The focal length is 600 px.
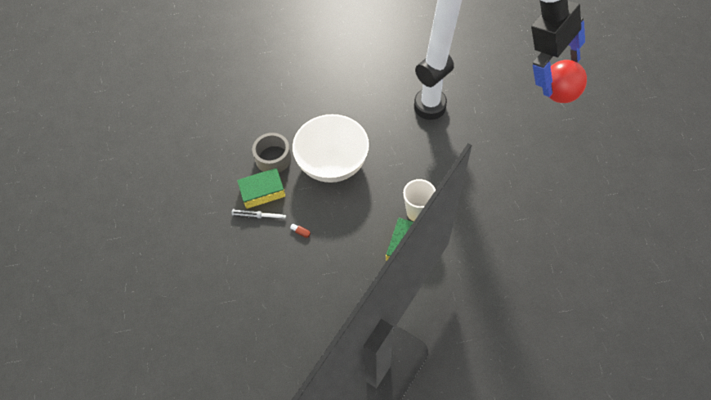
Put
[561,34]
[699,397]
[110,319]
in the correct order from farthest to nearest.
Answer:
1. [110,319]
2. [699,397]
3. [561,34]

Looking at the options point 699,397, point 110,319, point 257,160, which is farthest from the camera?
point 257,160

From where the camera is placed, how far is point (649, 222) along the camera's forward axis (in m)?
1.415

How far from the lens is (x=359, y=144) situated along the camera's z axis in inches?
59.40

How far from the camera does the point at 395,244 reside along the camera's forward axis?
4.489 feet

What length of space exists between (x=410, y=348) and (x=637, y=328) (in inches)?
19.42

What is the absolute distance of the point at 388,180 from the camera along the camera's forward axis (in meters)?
1.496

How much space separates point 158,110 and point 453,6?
2.780ft

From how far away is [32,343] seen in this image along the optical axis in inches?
51.96

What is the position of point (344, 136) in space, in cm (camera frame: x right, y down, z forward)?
(-2.8, -16.3, 153.4)

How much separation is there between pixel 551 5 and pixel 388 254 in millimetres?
625

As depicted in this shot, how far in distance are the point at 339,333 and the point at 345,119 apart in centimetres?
76.8

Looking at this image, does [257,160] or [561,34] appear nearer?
[561,34]

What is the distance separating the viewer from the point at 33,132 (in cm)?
160.6

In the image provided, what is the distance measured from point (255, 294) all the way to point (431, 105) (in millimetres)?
656

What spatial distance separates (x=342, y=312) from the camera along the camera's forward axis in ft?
4.367

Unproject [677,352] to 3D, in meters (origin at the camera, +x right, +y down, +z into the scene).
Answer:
(0.679, 0.321, 1.264)

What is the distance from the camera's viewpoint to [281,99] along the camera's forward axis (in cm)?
163.4

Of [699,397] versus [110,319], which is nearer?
[699,397]

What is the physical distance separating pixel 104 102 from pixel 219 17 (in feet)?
1.387

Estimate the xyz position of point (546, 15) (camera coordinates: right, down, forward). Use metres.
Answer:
(0.327, -0.315, 1.027)

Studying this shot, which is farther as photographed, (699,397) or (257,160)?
(257,160)

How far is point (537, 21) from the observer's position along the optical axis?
1.050 m
